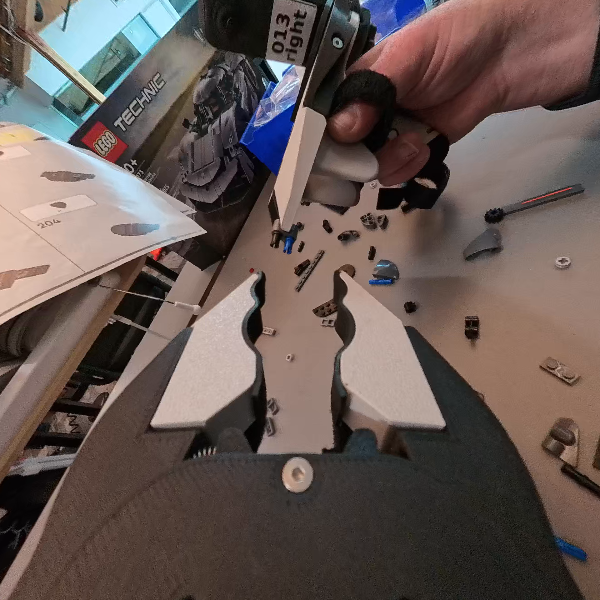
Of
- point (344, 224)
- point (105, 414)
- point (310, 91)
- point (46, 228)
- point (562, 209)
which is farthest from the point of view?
point (344, 224)

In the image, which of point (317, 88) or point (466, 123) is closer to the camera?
point (317, 88)

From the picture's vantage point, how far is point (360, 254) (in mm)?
295

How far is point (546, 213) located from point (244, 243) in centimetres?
41.2

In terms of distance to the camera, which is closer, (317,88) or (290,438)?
(317,88)

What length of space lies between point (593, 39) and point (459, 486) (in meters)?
0.245

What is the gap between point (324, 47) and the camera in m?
0.132

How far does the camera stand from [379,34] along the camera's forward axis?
0.410 meters

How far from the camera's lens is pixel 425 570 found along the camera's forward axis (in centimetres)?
3.8

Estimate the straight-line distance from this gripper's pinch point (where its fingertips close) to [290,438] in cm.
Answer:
16.8

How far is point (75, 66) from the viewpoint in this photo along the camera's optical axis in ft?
15.012

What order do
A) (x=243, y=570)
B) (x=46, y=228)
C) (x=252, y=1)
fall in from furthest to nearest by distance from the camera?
(x=46, y=228) > (x=252, y=1) > (x=243, y=570)

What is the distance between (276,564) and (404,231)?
11.32 inches

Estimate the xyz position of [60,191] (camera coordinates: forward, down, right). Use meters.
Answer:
(0.245, -0.106, -0.233)

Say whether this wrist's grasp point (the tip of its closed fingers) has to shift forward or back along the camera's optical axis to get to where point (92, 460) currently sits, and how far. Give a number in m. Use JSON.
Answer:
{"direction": "back", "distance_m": 0.097}

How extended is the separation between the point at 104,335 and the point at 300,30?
1268mm

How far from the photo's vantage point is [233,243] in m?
0.512

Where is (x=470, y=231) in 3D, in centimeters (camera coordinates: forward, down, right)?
(23.0, -6.3, 15.6)

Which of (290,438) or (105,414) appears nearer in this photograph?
(105,414)

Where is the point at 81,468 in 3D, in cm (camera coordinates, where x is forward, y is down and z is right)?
(5.4, 3.6, -4.6)

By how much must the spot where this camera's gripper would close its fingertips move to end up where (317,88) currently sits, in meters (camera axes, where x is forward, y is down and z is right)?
(-0.018, -0.097, 0.009)

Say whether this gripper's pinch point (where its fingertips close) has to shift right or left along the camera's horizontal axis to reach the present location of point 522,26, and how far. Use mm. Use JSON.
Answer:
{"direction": "right", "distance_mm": 128}

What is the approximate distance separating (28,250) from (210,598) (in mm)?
276

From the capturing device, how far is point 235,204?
506 millimetres

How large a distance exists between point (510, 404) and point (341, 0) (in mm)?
261

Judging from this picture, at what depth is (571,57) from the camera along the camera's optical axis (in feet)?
0.486

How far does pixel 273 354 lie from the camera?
299 mm
